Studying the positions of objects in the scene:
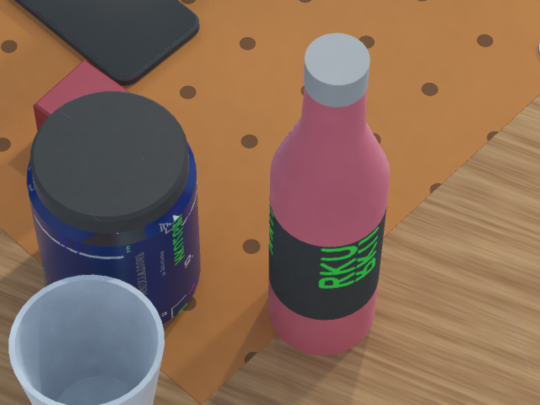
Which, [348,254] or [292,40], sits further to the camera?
[292,40]

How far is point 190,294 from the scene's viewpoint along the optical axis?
103.3 cm

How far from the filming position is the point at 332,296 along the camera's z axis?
97.1 centimetres

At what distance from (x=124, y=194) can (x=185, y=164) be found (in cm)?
3.6

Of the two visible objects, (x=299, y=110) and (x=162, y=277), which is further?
(x=299, y=110)

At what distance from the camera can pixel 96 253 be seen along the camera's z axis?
0.952m

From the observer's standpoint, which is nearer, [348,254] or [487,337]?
[348,254]

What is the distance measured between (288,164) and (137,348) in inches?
5.69

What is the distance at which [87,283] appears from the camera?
3.122ft

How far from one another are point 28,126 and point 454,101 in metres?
0.257

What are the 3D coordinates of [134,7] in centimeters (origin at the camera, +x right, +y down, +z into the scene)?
(-8.4, -12.1, 114.7)

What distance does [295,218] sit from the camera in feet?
3.008

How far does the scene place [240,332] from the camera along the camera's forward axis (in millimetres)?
1032

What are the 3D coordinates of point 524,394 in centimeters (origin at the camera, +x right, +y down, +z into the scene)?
(13.9, 10.5, 101.4)

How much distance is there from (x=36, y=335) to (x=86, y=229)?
0.209 feet

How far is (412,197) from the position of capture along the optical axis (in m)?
1.082

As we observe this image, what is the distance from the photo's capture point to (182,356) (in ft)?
3.360
